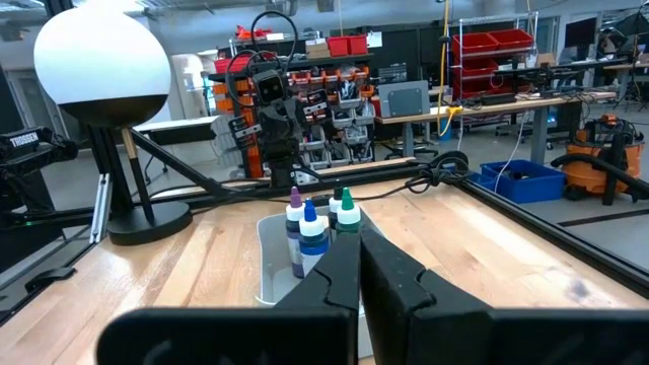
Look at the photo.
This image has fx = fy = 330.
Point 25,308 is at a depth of 43.9 cm.
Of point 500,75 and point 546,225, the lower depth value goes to point 546,225.
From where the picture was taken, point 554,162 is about 248.0 cm away.
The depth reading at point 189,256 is 53.1 cm.
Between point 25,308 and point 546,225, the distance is 72.4 cm.
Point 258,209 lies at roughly 69.6 cm from the camera.
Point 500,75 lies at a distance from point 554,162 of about 134.3 cm.
